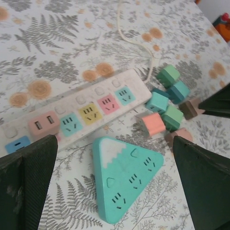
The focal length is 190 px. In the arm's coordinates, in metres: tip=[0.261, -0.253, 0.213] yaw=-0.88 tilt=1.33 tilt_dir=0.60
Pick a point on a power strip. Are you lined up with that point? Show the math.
Power strip: pixel (64, 108)
Going straight down, the gripper lands at: (78, 174)
Gap right in the image ≈ -0.038 m
Gap up in the image ≈ 0.104 m
Image right, in the arm's axes = (cos(yaw), sin(yaw)) = (cos(-0.88), sin(-0.88)) = (0.637, -0.771)
Image up, in the arm's axes = (-sin(yaw), cos(yaw)) = (0.771, 0.637)
Move = gap right × image right + gap up × image up = -0.038 × (0.637, -0.771) + 0.104 × (0.771, 0.637) = (0.056, 0.096) m
Goal = tip + move = (0.261, -0.253) + (0.056, 0.096) = (0.317, -0.157) m
Length of the move = √(0.056² + 0.096²) = 0.111 m
Lined up (within 0.02 m)? 0.111 ≥ 0.02, so no
